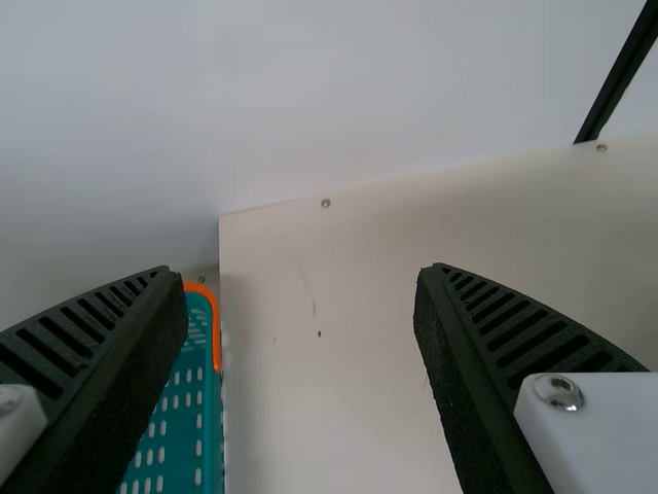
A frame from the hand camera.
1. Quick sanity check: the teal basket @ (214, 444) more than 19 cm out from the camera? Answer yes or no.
Yes.
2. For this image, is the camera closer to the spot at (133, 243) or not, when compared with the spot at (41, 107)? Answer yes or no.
No.
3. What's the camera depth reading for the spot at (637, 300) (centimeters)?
48.7 cm.
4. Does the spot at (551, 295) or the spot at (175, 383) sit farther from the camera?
The spot at (175, 383).
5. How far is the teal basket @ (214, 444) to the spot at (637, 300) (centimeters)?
51.9 cm.
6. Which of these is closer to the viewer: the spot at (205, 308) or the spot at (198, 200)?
The spot at (205, 308).
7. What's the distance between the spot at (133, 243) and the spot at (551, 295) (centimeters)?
62.5 cm.
